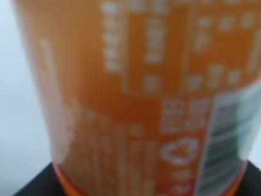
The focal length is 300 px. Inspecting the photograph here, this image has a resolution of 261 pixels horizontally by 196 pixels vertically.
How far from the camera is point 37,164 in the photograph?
8.27 inches

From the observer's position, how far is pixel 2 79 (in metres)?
0.273

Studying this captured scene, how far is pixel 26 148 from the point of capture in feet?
0.721

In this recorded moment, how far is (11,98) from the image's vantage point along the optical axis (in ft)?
0.839

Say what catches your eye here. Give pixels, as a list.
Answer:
- orange printed plastic label [154,94]

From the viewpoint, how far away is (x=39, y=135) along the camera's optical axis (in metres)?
0.228

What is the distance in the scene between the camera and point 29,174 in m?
0.205

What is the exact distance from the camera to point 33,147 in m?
0.220

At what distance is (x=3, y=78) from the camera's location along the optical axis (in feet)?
0.902

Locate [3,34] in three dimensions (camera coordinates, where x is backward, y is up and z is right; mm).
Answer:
(-327, 68, -135)
